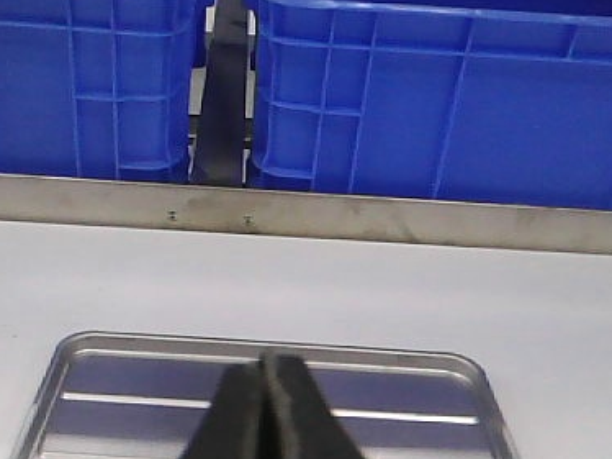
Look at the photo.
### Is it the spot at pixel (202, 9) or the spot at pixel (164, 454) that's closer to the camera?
The spot at pixel (164, 454)

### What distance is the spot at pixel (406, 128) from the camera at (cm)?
58.2 centimeters

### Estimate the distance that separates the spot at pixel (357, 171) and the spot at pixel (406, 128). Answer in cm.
4.8 centimeters

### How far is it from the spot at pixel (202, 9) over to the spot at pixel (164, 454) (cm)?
34.6 centimeters

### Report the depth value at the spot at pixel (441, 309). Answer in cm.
53.4 centimeters

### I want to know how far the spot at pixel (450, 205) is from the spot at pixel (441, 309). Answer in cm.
10.2 centimeters

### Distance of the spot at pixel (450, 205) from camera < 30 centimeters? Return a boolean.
False

